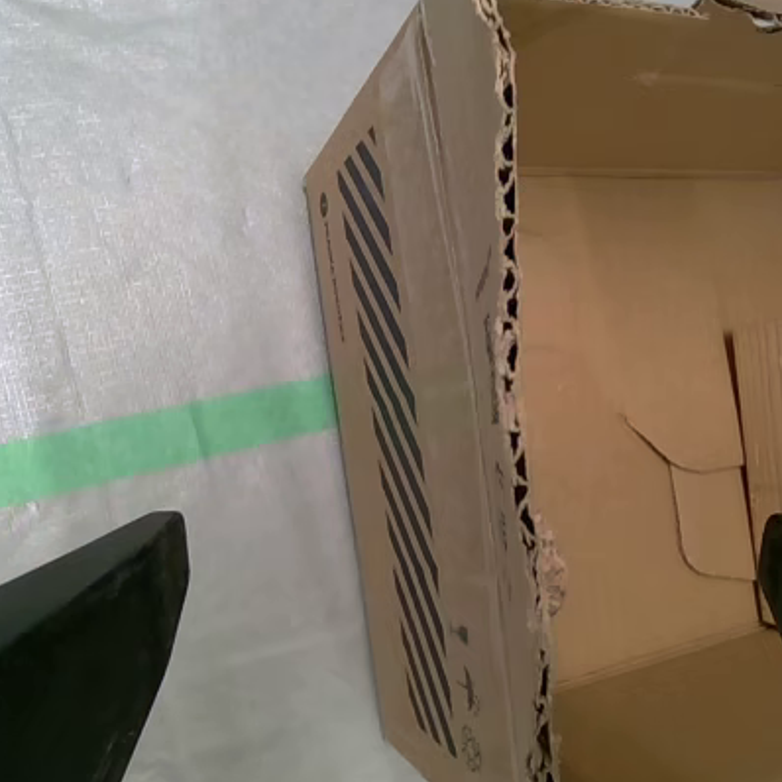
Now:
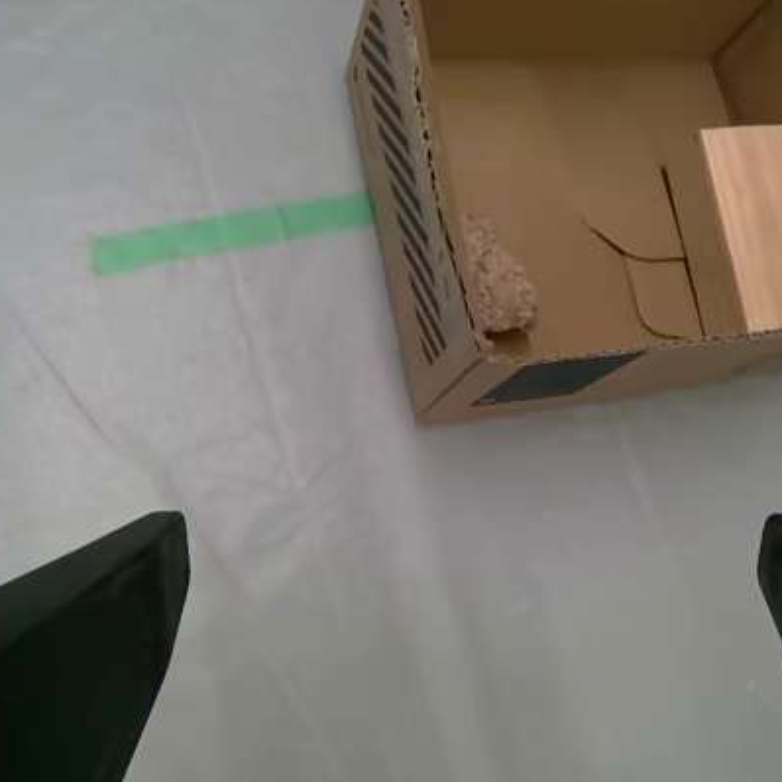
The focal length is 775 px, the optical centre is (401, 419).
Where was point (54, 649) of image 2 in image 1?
on the gripper
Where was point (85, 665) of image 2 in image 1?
on the gripper
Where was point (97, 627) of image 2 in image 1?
on the gripper
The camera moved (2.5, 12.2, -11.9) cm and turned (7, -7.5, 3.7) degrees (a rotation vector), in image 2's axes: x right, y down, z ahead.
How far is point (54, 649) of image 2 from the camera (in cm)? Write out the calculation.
Same point in image 1: it moves with the camera, so can't triangulate
Depth ≈ 7.3 cm
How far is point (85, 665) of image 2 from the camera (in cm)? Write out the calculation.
Same point in image 1: it moves with the camera, so can't triangulate
Depth ≈ 7.9 cm
